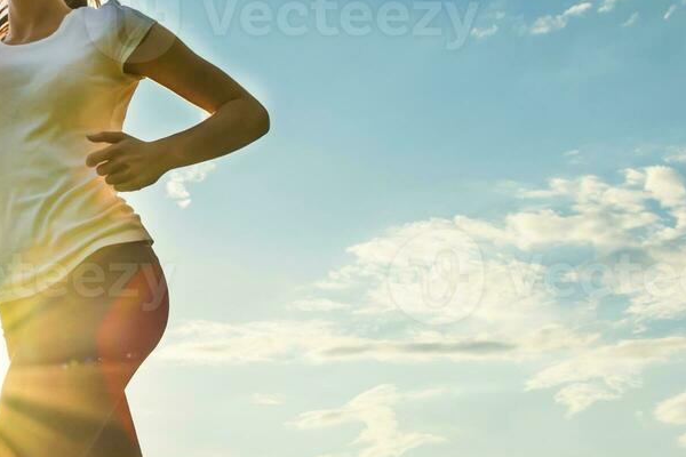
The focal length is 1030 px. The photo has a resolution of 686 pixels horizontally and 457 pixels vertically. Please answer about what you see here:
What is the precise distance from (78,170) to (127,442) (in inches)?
28.1

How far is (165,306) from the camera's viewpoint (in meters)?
2.67

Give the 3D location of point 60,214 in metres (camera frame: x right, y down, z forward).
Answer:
(-0.71, -0.04, 2.53)

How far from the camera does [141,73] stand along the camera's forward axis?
2.82 metres

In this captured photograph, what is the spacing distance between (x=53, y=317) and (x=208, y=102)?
79 centimetres

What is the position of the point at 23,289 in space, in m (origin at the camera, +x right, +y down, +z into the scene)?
(-0.81, 0.15, 2.52)

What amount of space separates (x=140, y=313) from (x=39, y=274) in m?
0.27

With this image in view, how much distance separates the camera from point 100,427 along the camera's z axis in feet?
8.03

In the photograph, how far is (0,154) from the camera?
2654 millimetres

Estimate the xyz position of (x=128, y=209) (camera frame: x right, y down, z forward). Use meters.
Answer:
(-0.56, -0.05, 2.64)

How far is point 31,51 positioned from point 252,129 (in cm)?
63

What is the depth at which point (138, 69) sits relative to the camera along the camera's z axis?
2.80 metres

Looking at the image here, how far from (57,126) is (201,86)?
43 cm

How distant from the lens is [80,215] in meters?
2.53

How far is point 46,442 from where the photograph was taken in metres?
2.36

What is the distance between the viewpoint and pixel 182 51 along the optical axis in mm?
2836

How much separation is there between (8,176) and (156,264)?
45 cm

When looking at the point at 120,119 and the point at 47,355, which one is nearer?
the point at 47,355

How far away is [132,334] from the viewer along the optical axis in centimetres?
255
